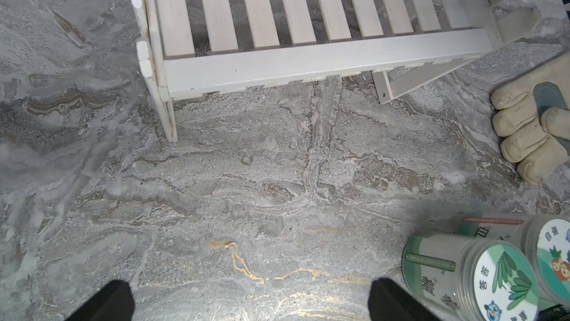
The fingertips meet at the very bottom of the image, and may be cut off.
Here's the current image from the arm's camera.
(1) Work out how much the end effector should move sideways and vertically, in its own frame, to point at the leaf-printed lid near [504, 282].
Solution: 243 mm right, 133 mm down.
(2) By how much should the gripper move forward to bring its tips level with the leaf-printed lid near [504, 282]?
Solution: 106 mm.
